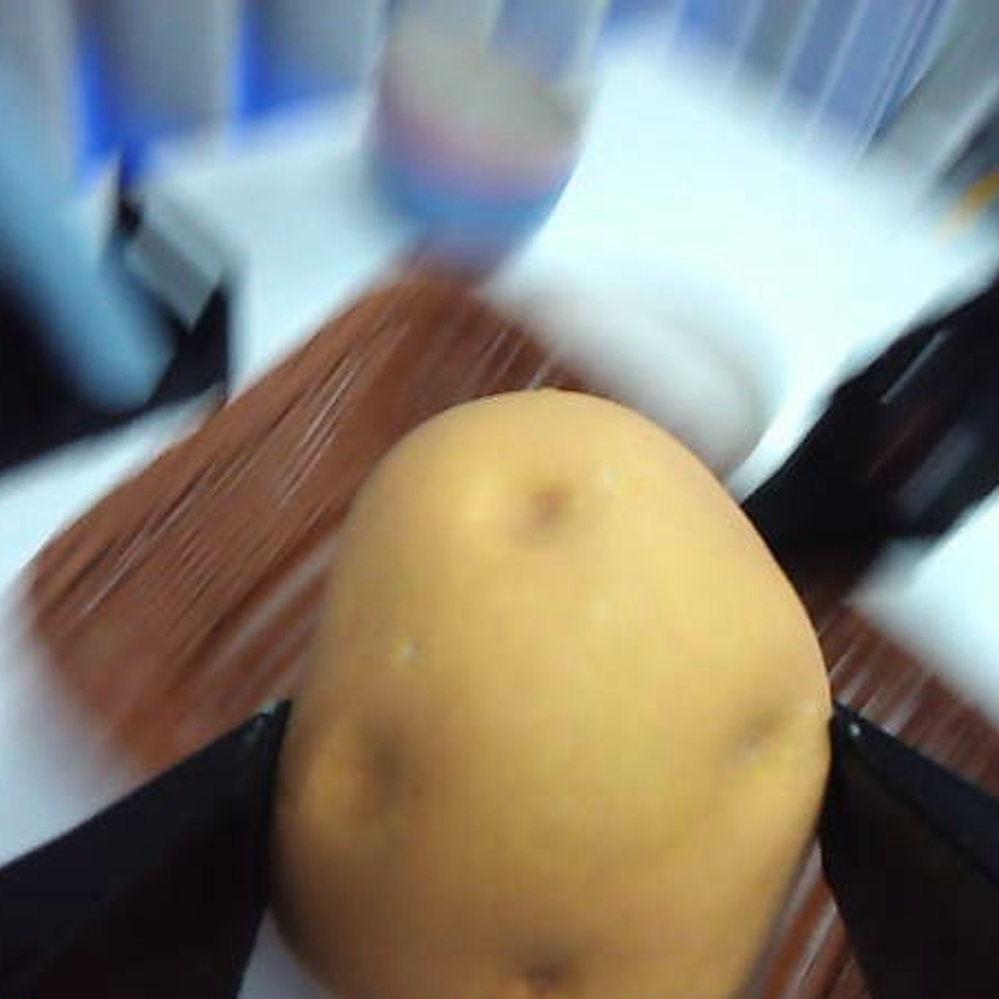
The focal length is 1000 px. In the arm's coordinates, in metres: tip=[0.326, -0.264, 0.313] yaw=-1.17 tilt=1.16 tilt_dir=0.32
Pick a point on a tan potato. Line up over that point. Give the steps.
Tan potato: at (555, 756)
Going straight down, the gripper lands at: (549, 734)
Gap right in the picture ≈ -0.005 m
Gap up in the picture ≈ -0.025 m
Picture right, in the arm's axes = (cos(yaw), sin(yaw)) = (cos(-1.17), sin(-1.17)) = (0.390, -0.921)
Picture up, in the arm's axes = (-sin(yaw), cos(yaw)) = (0.921, 0.390)
Move = gap right × picture right + gap up × picture up = -0.005 × (0.390, -0.921) + (-0.025) × (0.921, 0.390) = (-0.025, -0.005) m
Goal = tip + move = (0.326, -0.264) + (-0.025, -0.005) = (0.301, -0.269) m
Distance to move = √((-0.025)² + (-0.005)²) = 0.025 m
Already lined up (within 0.02 m)? 0.025 ≥ 0.02, so no
